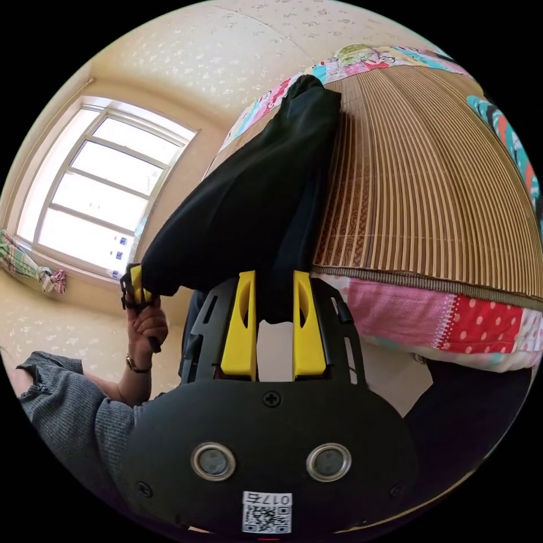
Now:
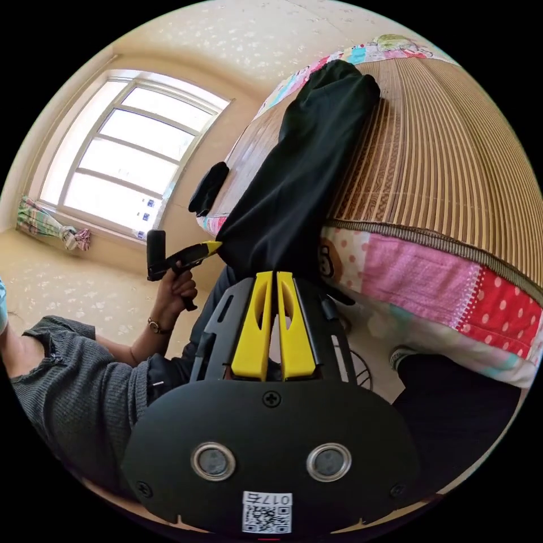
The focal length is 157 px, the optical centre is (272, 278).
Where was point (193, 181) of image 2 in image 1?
[164, 216]
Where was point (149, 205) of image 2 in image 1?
[122, 242]
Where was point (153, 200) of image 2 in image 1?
[125, 238]
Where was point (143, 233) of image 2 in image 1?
[118, 273]
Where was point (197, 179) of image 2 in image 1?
[168, 213]
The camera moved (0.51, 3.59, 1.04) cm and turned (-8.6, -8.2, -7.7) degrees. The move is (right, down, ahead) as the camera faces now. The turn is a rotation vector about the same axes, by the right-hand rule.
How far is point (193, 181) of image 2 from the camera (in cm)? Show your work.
In image 1: (164, 216)
Lens distortion: too large to triangulate
Estimated depth ≈ 129.9 cm
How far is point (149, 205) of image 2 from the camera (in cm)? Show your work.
In image 1: (122, 242)
Lens distortion: too large to triangulate
Estimated depth ≈ 124.5 cm
